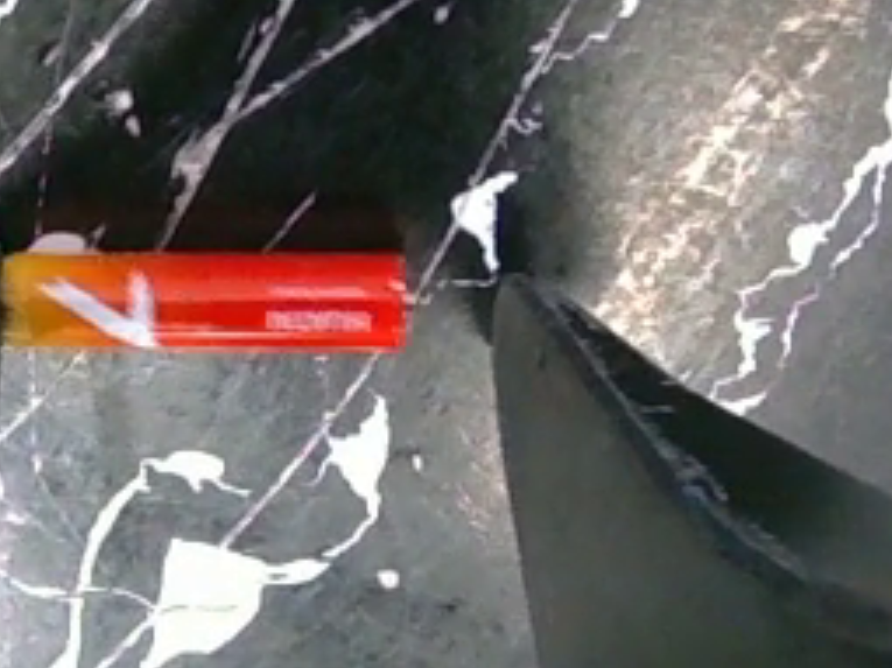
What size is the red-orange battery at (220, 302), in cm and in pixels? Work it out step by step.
Physical size ≈ 4.3 cm
Opposite edges: (1, 300), (410, 304)
Size in the image = √((410 - 1)² + (304 - 300)²) = 409 px
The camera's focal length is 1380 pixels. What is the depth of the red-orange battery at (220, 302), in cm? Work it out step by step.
Distance from the camera = focal length × physical size / size in the image = 1380 × 4.3 / 409 = 14.5 cm
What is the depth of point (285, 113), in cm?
14.4
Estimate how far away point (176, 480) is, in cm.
16.3
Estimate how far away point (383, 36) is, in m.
0.14
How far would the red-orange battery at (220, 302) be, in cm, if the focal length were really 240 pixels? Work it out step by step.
Distance from the camera = focal length × physical size / size in the image = 240 × 4.3 / 409 = 2.5 cm
